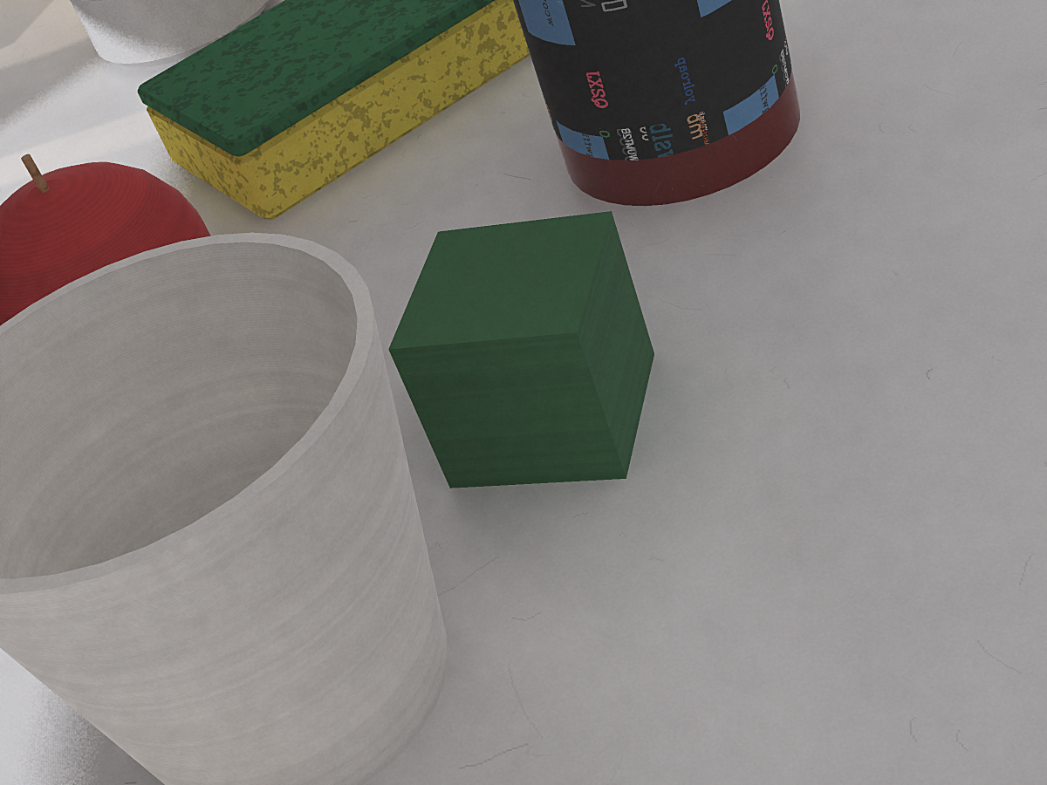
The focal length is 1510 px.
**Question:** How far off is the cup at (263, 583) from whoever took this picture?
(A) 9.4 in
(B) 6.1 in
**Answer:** A

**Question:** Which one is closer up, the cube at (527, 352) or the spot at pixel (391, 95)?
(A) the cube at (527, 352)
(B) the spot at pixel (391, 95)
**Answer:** A

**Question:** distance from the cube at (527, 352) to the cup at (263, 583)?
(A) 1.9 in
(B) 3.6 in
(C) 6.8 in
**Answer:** B

